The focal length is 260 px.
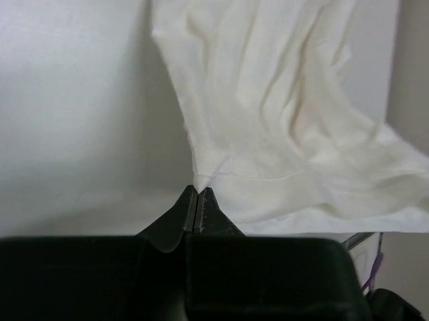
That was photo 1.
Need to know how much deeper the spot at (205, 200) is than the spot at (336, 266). The spot at (205, 200) sits 8.5 cm further back.
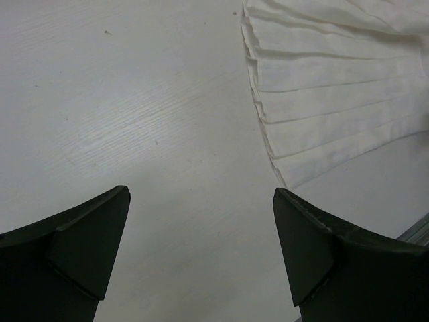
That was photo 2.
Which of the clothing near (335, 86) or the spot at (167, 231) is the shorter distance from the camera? Pretty sure it's the spot at (167, 231).
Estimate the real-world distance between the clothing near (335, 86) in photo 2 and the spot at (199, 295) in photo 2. Estimated: 41.1 cm.
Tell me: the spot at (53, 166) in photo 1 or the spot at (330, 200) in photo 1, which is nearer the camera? I'd say the spot at (53, 166) in photo 1.
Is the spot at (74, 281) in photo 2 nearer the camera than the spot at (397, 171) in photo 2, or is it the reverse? Going with the spot at (74, 281) in photo 2.
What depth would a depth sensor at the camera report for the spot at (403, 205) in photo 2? That's 47.5 cm.
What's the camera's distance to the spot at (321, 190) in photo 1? The camera is 27.3 cm from the spot at (321, 190) in photo 1.
